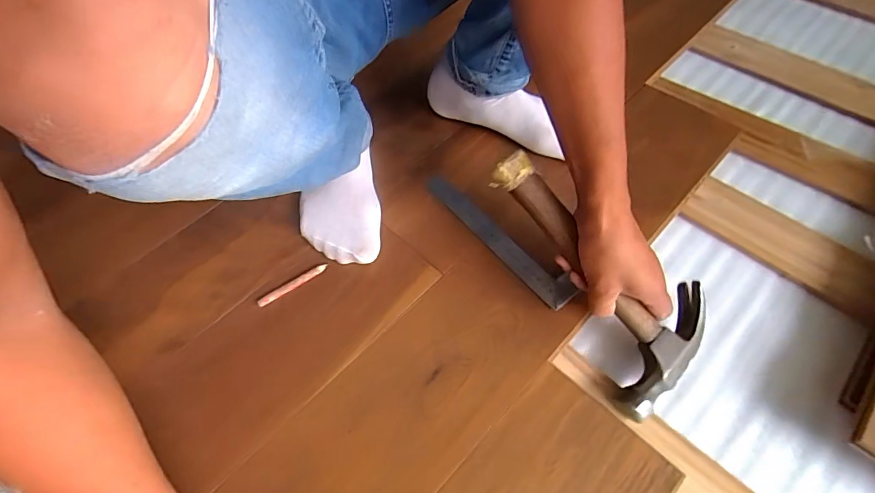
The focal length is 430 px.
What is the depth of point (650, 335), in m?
0.424
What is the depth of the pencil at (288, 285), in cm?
51.9
